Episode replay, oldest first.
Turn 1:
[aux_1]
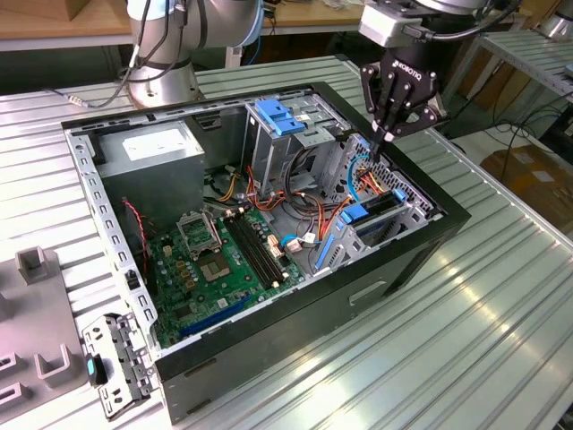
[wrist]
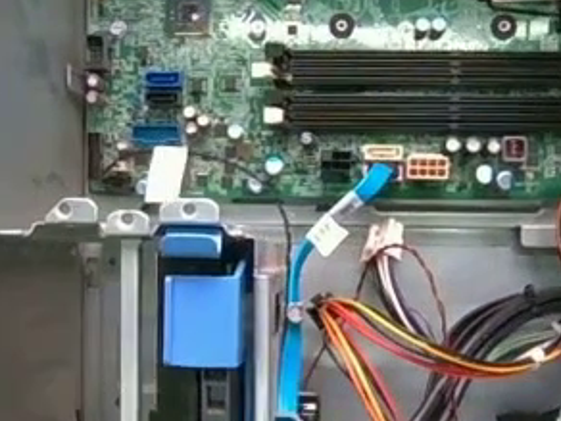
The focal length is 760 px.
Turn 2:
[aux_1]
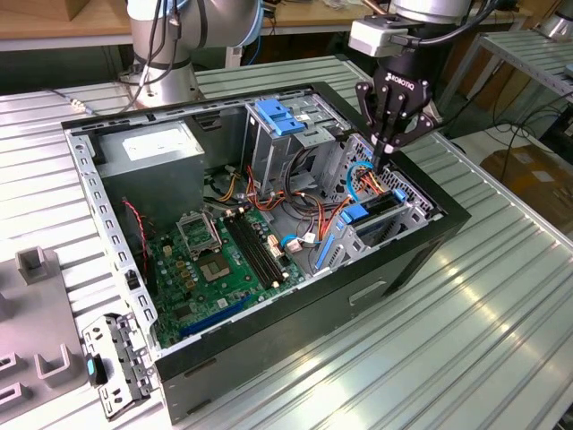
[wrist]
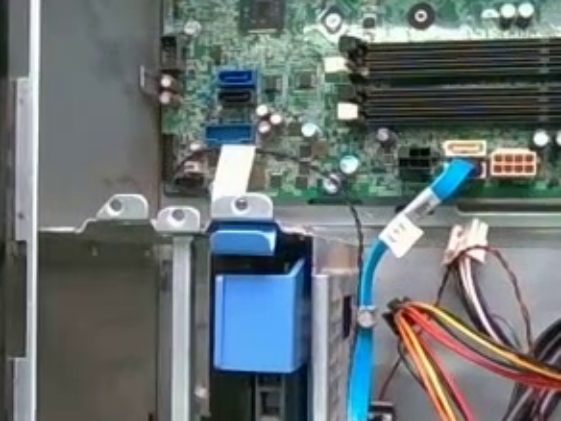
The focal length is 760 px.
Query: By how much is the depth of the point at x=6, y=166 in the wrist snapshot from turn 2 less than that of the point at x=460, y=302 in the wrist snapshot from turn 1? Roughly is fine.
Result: 15 cm
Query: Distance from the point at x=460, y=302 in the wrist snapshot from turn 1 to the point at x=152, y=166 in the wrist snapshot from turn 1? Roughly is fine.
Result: about 16 cm
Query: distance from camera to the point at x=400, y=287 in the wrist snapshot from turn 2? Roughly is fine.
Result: about 34 cm
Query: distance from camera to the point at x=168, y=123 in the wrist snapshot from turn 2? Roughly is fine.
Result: about 36 cm
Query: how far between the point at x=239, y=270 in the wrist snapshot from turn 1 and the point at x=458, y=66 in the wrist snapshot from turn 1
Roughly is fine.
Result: about 18 cm
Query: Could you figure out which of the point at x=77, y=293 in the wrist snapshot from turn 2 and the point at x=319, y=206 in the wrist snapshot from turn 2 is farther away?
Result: the point at x=319, y=206 in the wrist snapshot from turn 2
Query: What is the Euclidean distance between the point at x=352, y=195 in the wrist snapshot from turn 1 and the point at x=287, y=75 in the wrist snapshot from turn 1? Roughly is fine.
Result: about 8 cm
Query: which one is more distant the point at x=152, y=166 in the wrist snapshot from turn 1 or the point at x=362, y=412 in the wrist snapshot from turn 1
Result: the point at x=362, y=412 in the wrist snapshot from turn 1
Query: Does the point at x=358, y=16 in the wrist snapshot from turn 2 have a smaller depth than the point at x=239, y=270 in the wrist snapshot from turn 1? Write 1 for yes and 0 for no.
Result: 0
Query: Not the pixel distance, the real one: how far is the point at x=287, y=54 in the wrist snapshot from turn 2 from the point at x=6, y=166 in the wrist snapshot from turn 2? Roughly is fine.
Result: about 17 cm
